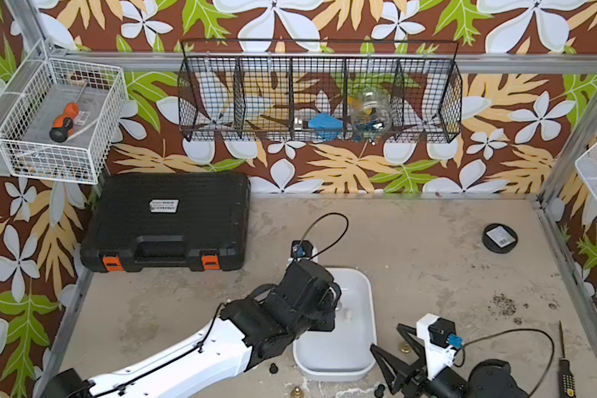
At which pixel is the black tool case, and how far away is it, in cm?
(134, 221), 110.7 cm
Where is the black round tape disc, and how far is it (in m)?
(498, 237), 1.127 m
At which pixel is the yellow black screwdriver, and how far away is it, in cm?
(565, 378), 89.2 cm
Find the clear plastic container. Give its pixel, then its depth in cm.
(371, 113), 100.0 cm
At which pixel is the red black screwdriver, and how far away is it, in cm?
(62, 125), 80.9 cm
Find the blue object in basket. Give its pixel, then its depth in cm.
(325, 125), 95.9 cm
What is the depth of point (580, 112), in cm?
106.9
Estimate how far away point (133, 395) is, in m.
0.456
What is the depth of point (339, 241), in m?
0.693
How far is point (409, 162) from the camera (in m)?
1.190
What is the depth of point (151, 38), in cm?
93.0
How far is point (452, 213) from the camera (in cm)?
120.7
